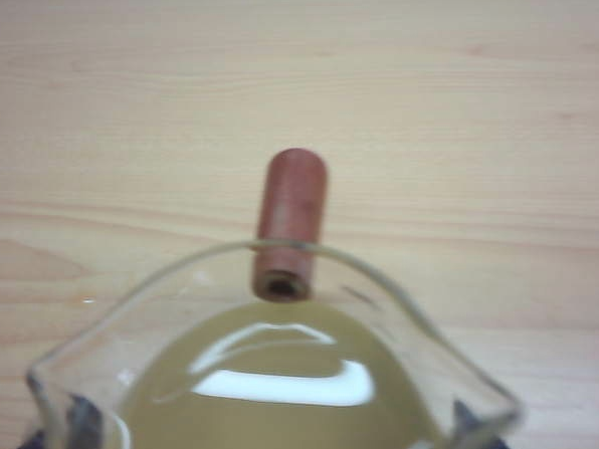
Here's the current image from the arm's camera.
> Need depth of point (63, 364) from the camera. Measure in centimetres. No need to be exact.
I'd say 14 cm.
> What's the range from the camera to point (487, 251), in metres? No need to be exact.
Point (487, 251) sits about 0.16 m away.
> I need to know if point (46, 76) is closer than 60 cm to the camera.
yes
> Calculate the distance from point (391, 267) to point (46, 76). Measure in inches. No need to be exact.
It's about 10 in.
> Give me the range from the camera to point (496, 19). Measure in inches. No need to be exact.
I'd estimate 13 in.
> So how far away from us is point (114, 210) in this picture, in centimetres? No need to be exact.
19 cm.
